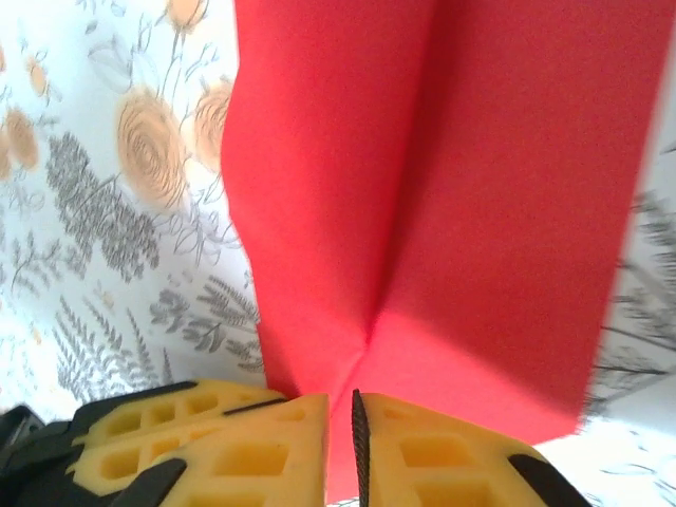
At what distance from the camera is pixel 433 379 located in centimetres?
11.0

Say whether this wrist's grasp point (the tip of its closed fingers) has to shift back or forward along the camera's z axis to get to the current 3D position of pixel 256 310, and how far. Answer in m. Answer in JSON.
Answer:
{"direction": "forward", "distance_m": 0.048}

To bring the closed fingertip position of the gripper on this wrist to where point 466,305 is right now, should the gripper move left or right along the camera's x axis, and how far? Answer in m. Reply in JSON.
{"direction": "right", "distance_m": 0.029}

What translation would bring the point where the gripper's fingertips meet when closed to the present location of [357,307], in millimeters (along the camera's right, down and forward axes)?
(3, -20, 22)

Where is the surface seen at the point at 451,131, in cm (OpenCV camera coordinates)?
(2.4, -2.6, 8.8)

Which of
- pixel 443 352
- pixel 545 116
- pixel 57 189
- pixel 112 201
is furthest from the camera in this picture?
pixel 57 189

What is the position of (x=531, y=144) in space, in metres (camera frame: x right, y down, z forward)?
(0.037, -0.021, 0.080)

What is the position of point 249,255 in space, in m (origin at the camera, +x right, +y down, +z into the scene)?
(-0.030, 0.001, 0.134)

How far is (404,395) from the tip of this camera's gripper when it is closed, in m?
0.029

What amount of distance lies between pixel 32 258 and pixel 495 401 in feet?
0.866

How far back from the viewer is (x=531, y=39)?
0.246ft

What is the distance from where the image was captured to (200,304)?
159 mm

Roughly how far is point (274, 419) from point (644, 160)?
0.081 m

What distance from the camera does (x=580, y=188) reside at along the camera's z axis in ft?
0.256

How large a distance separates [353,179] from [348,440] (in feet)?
0.276

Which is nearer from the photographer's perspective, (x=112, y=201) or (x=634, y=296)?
(x=634, y=296)

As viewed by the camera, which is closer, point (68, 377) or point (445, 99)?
point (445, 99)

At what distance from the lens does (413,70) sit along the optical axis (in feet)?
0.291

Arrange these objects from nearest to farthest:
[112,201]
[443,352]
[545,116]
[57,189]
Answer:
[545,116]
[443,352]
[112,201]
[57,189]

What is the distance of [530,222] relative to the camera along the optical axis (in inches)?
3.34

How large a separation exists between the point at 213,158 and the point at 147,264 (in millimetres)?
68

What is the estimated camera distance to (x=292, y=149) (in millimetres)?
108

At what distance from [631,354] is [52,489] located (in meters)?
0.147

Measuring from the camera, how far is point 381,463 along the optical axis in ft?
0.200

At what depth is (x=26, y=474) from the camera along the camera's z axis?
118 mm

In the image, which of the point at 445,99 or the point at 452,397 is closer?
the point at 445,99

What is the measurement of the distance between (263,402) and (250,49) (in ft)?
0.356
